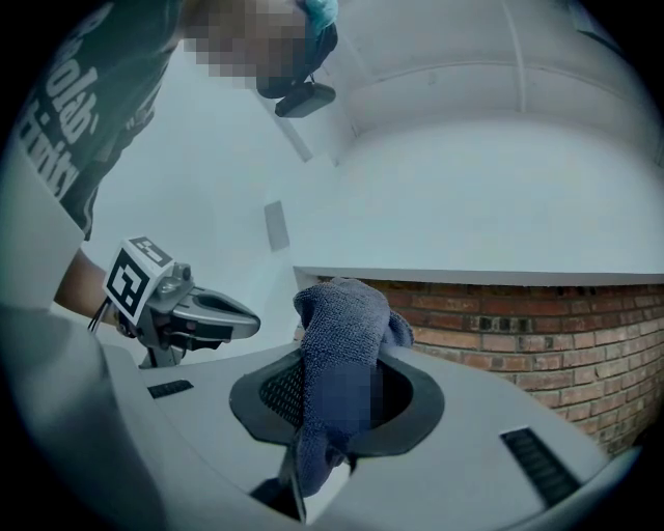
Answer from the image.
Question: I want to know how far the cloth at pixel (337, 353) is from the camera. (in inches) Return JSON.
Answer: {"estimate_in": 2.9}

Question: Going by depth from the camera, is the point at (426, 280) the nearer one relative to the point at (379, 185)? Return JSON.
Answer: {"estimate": true}

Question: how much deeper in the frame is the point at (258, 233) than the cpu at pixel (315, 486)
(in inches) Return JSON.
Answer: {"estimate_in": null}

